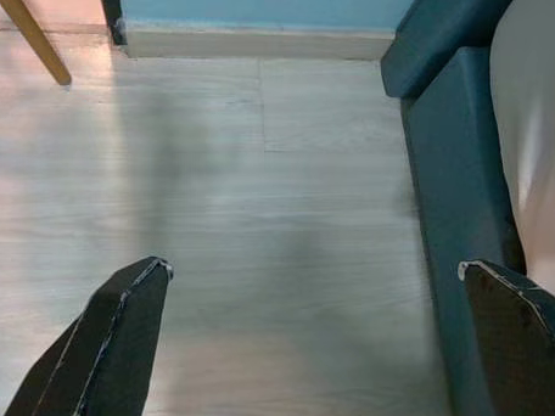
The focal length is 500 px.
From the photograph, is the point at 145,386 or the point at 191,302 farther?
the point at 191,302

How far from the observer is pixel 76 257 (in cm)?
71.8

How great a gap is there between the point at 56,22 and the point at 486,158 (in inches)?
27.41

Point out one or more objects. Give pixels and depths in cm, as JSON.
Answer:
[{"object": "pale wood floor", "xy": [198, 235], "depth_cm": 75.7}]

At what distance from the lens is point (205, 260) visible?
0.747 meters

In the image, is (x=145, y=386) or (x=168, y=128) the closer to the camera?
(x=145, y=386)

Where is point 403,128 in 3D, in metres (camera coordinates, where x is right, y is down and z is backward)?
(0.222, -0.141, -0.871)

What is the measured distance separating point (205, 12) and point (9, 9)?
0.264 m

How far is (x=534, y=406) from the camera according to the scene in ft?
0.258

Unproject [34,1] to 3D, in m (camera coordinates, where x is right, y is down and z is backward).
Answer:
(-0.398, -0.339, -0.818)

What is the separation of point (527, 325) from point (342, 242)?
0.714 metres

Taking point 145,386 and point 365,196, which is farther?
point 365,196

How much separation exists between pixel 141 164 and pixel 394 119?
44.0 centimetres

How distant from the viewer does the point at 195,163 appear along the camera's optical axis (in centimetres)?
78.9

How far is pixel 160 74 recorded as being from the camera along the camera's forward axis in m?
0.825

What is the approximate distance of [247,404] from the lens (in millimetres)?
698

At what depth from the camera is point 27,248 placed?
2.336ft

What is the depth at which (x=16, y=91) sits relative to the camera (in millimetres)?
775
